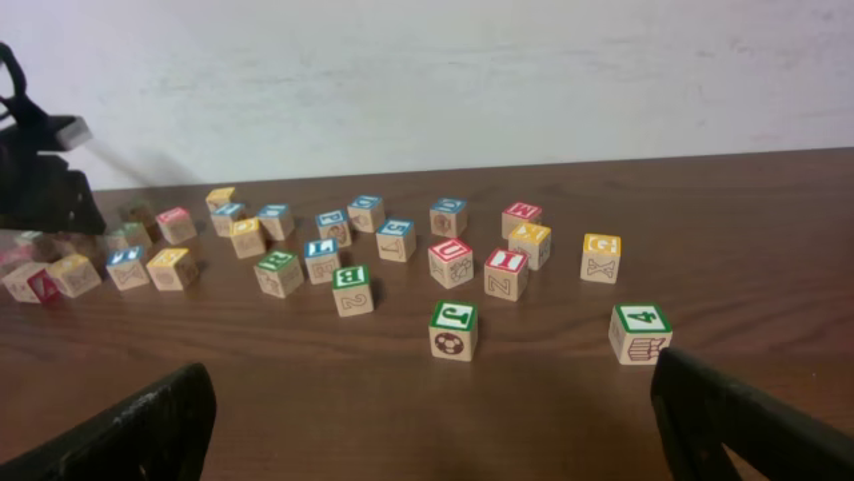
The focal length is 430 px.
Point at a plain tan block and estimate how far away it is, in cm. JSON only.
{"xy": [72, 271], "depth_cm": 42.4}
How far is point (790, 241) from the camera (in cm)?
40.2
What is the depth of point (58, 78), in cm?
59.4
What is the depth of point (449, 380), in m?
0.303
